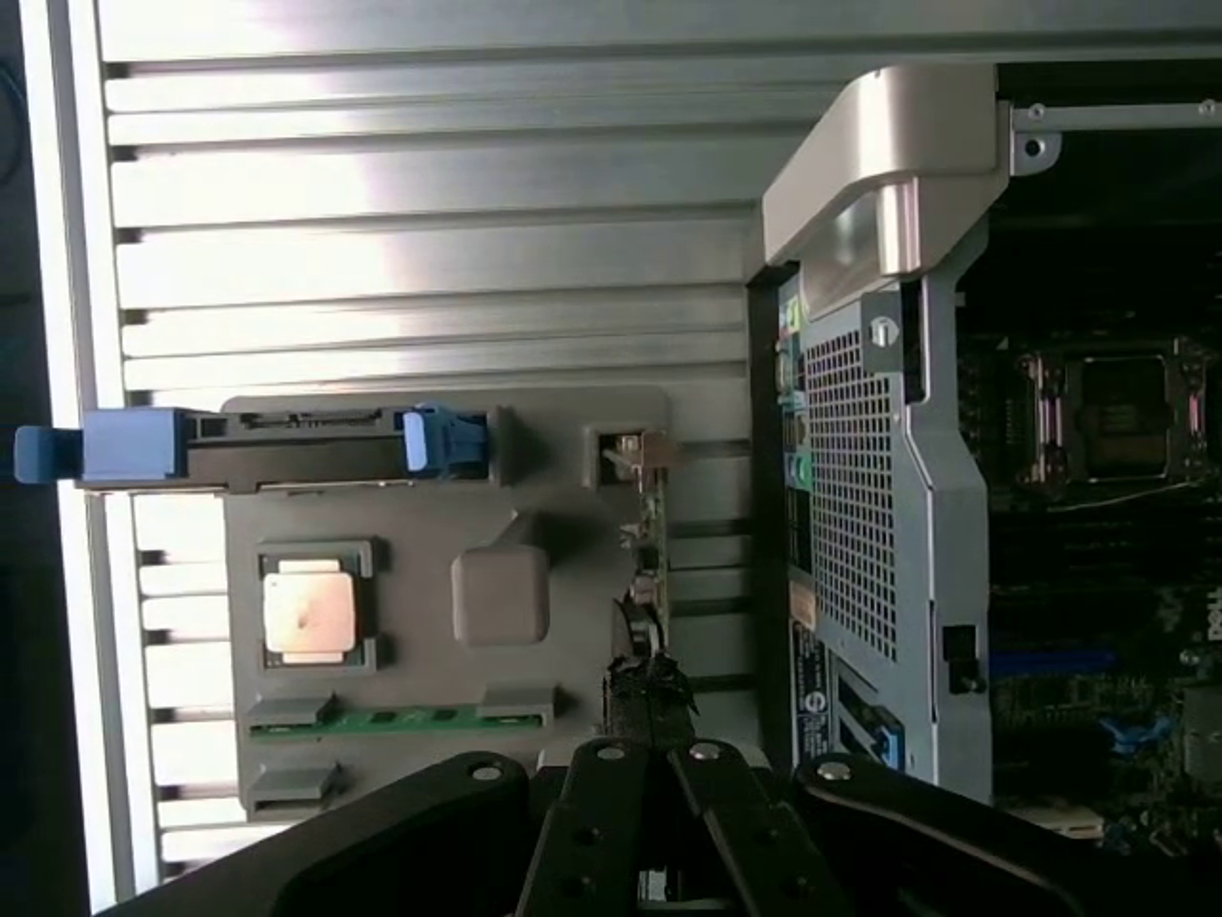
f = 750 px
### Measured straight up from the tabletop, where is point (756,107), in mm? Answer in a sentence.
Measured up from the tabletop, point (756,107) is at 0 millimetres.

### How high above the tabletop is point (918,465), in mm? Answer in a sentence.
Point (918,465) is 159 millimetres above the tabletop.

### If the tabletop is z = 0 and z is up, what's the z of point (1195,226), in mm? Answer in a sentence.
Point (1195,226) is 19 millimetres above the tabletop.

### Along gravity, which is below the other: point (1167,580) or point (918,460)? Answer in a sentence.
Of point (1167,580) and point (918,460), point (1167,580) is lower.

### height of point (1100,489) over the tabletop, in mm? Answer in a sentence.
Measured up from the tabletop, point (1100,489) is at 17 millimetres.

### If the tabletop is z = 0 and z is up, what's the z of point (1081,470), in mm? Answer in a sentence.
Measured up from the tabletop, point (1081,470) is at 19 millimetres.

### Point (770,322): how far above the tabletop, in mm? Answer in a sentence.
Point (770,322) is 17 millimetres above the tabletop.

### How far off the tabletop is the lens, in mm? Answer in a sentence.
The camera is 376 millimetres above the tabletop.

